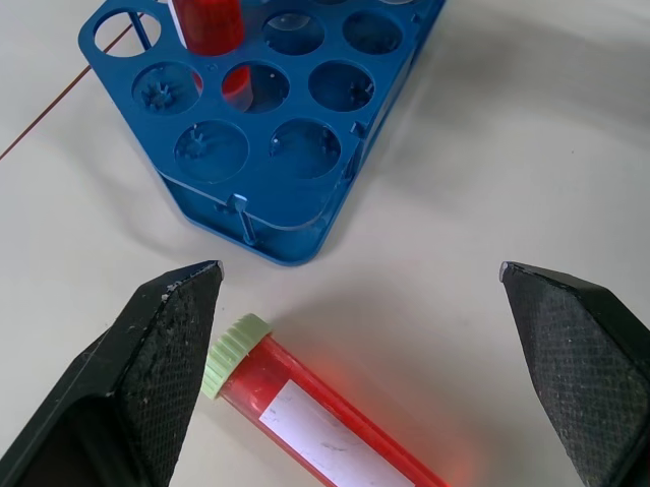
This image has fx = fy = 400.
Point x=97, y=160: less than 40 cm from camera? Yes.
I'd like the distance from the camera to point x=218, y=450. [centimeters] Roughly 15.5 cm from the viewpoint.
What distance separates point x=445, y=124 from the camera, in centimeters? I'd say 21.4 cm.
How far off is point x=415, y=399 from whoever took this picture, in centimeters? It's about 16.4 cm away.
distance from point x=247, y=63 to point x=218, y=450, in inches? Looks like 6.1 in.
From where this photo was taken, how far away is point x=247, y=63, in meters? I'd estimate 0.164 m.
